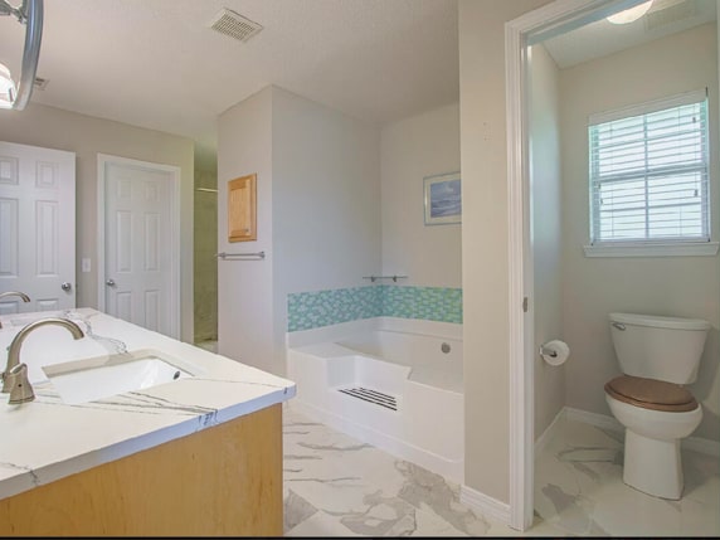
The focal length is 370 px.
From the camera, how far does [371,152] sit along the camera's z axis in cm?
335

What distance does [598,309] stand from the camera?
7.57 ft

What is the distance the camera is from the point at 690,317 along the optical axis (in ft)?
6.56

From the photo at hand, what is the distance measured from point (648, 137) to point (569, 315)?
115 cm

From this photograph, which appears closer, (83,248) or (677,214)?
(677,214)

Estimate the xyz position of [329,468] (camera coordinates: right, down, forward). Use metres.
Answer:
(-0.15, 1.00, 1.84)

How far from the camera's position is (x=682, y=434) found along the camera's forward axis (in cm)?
155

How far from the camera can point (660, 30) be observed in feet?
6.57

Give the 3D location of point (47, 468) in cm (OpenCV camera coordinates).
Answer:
(-48, 31, 57)

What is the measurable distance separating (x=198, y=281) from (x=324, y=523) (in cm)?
410

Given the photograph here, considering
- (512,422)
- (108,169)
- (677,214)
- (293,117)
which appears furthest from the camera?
(108,169)

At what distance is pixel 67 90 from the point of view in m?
2.71

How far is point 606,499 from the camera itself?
1577mm

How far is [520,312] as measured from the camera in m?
1.38

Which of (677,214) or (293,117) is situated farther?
(293,117)

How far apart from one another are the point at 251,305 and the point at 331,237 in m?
0.83

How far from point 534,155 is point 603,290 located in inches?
39.5

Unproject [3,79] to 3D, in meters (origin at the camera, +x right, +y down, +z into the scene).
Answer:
(-1.51, -0.80, 1.56)

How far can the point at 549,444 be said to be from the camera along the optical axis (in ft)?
6.83

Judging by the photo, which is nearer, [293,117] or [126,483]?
[126,483]

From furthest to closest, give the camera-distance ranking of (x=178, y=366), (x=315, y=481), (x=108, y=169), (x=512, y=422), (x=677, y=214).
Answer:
(x=108, y=169), (x=677, y=214), (x=315, y=481), (x=512, y=422), (x=178, y=366)

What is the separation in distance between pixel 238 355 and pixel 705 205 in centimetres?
317

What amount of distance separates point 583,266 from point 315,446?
200 cm
